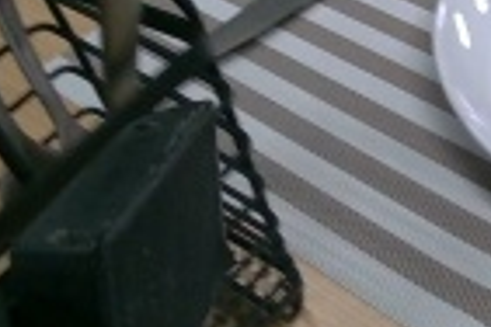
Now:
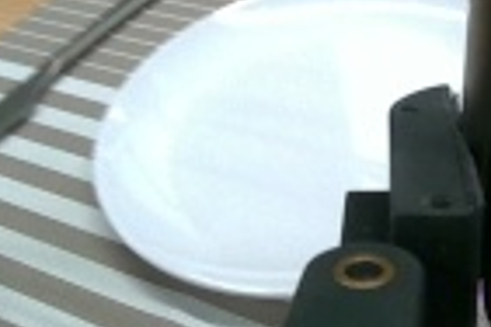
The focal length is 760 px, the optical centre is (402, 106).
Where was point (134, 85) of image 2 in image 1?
out of view
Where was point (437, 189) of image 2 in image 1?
on the gripper
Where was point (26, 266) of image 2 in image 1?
[357, 149]
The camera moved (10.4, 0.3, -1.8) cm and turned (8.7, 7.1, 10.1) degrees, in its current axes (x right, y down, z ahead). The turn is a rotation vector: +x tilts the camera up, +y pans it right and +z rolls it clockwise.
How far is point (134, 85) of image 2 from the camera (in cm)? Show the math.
In image 1: out of view, so can't triangulate
Estimated depth ≈ 35.4 cm
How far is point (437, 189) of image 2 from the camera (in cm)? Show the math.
In image 1: it moves with the camera, so can't triangulate
Estimated depth ≈ 8.0 cm
